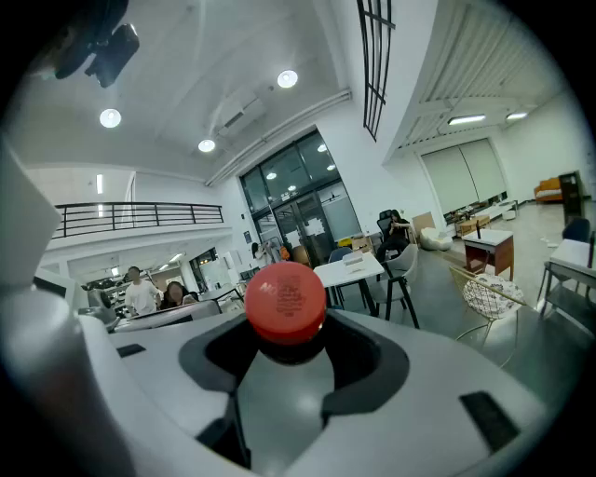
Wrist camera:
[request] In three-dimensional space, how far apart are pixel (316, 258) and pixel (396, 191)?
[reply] ~3.12 metres
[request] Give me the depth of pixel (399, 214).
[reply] ~2.56 metres
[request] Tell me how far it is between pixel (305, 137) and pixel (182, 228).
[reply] ~4.95 metres
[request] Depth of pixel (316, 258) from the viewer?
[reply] ~4.60 metres
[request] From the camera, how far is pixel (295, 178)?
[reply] ~4.52 metres
